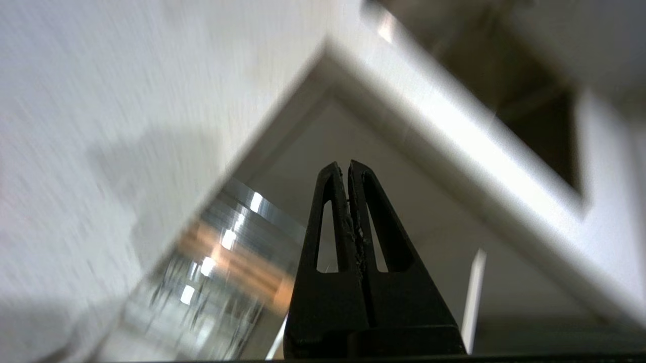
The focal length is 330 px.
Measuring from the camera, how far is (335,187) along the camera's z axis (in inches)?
4.57

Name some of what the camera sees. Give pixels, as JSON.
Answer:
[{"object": "blurred rack", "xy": [211, 267]}]

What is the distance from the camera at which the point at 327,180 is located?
4.69 inches

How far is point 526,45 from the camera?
2.440ft

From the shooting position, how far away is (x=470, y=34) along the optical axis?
0.771 meters

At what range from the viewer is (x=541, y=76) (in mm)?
771
